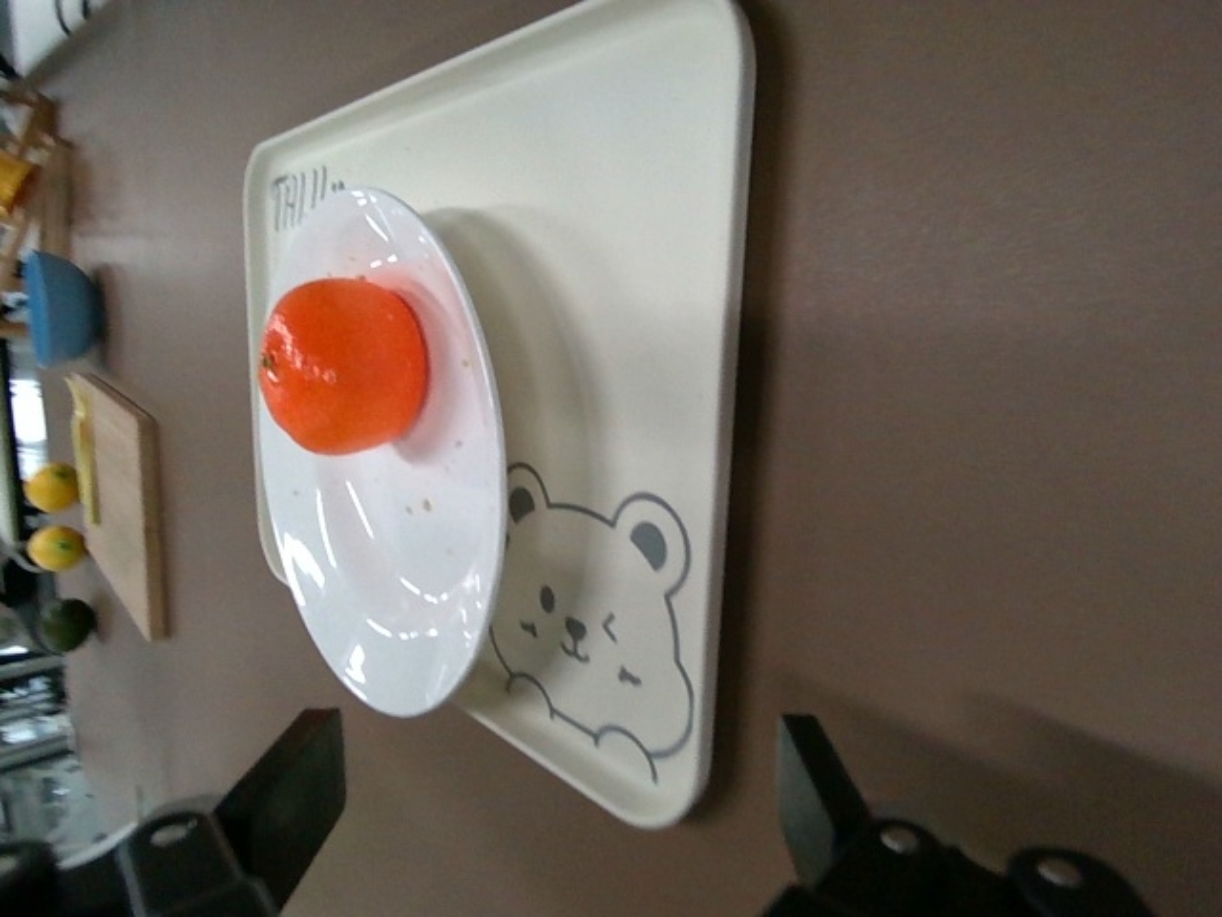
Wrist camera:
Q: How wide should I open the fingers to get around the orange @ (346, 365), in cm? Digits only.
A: 6.6
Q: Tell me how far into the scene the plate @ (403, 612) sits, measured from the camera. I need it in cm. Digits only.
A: 36.3
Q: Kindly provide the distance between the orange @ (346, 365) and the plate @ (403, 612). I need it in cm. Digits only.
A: 13.4
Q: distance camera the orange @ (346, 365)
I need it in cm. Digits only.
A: 28.8
